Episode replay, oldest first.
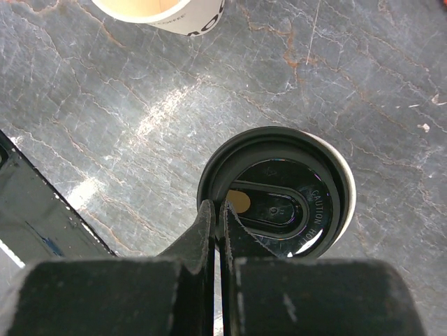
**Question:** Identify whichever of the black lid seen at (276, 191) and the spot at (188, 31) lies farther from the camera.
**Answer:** spot at (188, 31)

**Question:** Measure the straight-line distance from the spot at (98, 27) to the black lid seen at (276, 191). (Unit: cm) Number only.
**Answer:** 25.1

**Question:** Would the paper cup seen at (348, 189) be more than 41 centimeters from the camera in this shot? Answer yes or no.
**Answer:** no

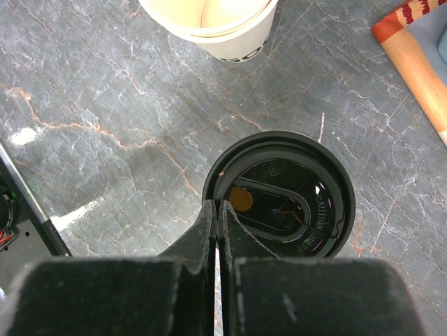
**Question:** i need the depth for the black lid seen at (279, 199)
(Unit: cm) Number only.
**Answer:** 15.9

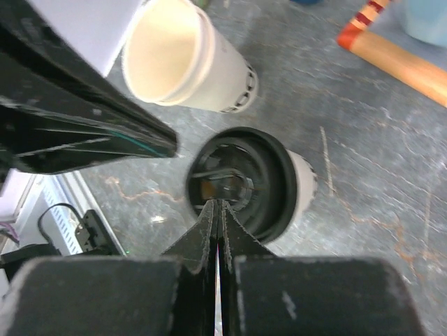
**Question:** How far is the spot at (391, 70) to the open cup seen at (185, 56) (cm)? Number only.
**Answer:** 19.7

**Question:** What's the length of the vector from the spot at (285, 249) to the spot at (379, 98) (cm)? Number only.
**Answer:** 17.5

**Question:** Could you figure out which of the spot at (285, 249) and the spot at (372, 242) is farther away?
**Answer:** spot at (285, 249)

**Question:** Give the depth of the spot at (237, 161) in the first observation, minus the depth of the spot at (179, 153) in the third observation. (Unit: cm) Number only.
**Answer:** -22.5

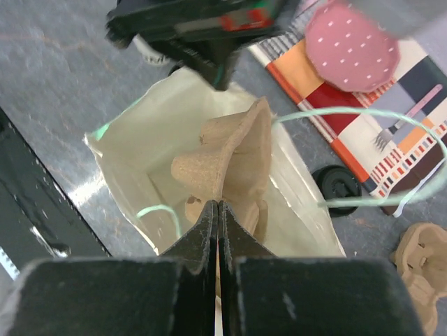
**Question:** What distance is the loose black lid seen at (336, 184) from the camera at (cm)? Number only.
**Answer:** 45.6

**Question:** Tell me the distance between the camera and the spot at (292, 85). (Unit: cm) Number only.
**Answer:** 51.0

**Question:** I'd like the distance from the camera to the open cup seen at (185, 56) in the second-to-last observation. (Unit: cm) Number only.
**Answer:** 29.1

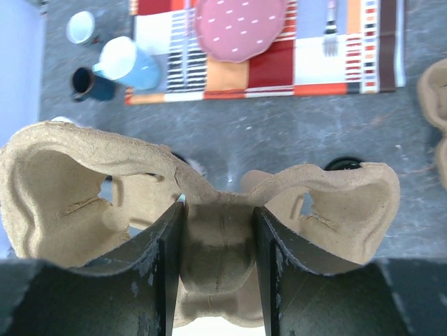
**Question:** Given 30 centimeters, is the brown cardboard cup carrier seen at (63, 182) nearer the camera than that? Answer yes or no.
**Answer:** yes

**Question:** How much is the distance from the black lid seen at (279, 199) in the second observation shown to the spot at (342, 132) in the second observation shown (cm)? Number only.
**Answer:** 13.9

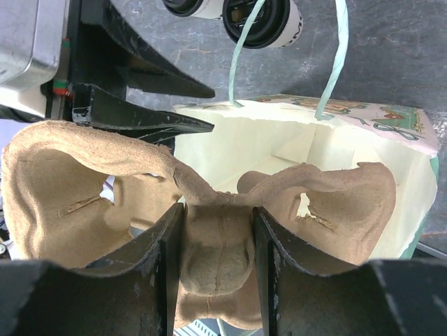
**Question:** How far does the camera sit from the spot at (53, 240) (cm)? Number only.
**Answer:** 14.3

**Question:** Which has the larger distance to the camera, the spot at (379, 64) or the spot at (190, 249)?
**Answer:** spot at (379, 64)

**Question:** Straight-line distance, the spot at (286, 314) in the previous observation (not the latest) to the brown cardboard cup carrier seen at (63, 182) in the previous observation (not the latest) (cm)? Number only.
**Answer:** 12.3

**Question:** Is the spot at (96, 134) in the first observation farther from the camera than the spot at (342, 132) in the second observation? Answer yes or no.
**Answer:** yes

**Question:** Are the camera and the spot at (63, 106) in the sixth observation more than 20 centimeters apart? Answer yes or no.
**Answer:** no

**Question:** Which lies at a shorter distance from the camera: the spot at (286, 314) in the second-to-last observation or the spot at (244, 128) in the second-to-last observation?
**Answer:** spot at (286, 314) in the second-to-last observation

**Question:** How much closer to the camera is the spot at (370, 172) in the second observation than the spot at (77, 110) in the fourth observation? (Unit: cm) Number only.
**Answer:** 20.3

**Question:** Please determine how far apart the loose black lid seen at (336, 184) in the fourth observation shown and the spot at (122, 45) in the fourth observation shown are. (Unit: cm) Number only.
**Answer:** 40.4

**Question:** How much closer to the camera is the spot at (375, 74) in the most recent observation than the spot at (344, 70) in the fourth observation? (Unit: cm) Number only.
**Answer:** 14.0

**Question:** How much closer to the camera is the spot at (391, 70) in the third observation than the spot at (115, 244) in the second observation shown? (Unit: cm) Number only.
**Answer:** 8.7

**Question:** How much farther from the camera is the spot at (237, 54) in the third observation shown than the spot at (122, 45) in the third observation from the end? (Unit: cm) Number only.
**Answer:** 11.7

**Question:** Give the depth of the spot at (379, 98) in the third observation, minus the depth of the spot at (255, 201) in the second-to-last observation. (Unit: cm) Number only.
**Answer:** 12.2

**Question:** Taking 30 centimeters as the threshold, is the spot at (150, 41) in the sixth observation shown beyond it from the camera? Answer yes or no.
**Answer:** yes

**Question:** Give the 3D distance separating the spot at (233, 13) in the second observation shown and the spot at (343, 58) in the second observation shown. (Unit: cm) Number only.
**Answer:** 10.9

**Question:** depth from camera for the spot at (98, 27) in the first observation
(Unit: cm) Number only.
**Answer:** 27.5

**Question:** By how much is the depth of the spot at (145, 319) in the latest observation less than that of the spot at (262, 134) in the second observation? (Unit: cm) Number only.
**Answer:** 9.3

